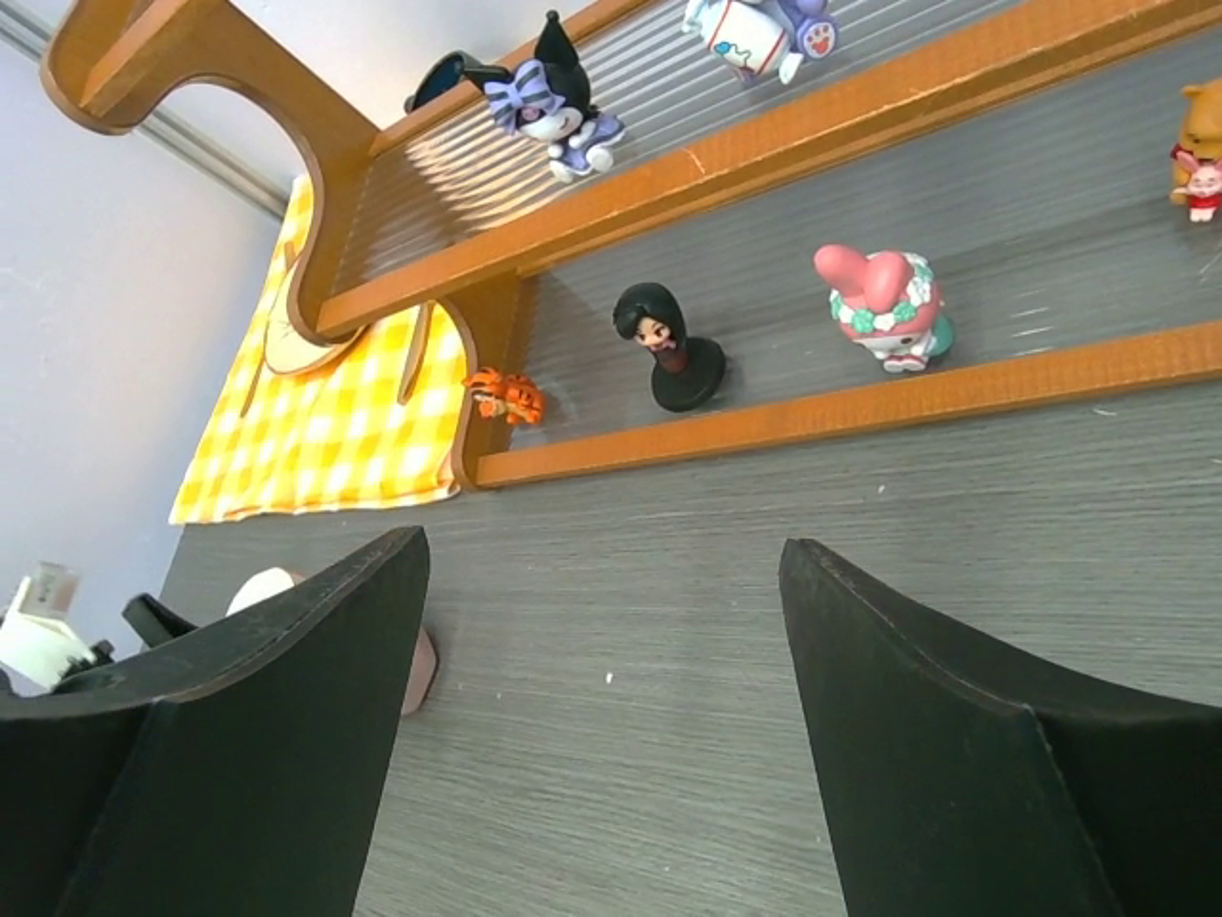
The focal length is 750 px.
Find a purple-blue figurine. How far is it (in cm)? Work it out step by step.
Location: (541, 104)
Endpoints: (507, 130), (589, 82)
Apparent size = √((589 - 507)² + (130 - 82)²) = 95 px
Actual size ≈ 3.7 cm
Depth = focal length · actual size / apparent size = 750 · 3.7 / 95 = 29.2 cm
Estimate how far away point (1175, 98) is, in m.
0.332
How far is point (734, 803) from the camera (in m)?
0.338
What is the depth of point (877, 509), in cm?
34.9
